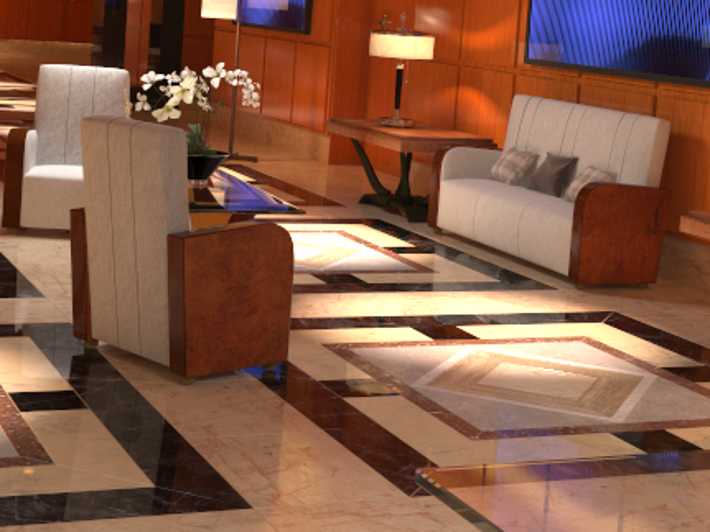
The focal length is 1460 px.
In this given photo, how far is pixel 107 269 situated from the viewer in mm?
5731

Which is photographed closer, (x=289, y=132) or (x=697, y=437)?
(x=697, y=437)

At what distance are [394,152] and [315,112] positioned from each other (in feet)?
3.32

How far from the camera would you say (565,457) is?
5060 mm

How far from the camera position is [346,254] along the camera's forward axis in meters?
8.56

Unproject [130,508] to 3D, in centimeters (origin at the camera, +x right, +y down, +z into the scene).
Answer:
(-64, 68, 424)

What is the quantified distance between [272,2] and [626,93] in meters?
5.87

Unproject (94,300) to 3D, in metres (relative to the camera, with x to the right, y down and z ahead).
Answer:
(-1.04, 0.14, 5.84)

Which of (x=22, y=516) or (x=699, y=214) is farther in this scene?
(x=699, y=214)

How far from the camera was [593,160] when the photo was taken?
28.1 ft

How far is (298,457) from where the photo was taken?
482 cm

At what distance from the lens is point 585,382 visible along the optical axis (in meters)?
6.06

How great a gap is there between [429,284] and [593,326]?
3.50 ft

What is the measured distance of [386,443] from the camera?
16.5 feet

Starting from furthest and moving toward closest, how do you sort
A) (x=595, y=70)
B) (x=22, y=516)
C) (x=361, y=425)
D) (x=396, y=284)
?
(x=595, y=70), (x=396, y=284), (x=361, y=425), (x=22, y=516)

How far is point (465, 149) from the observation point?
9.44m

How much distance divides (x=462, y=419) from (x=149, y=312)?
1239mm

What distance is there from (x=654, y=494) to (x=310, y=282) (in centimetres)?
535

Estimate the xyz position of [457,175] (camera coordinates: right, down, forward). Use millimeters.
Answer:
(656, -586, 9443)

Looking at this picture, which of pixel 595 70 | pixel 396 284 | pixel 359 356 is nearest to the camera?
pixel 359 356

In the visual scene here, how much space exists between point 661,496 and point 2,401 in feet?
10.7

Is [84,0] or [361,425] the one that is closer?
[361,425]

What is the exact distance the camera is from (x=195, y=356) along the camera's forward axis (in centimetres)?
548
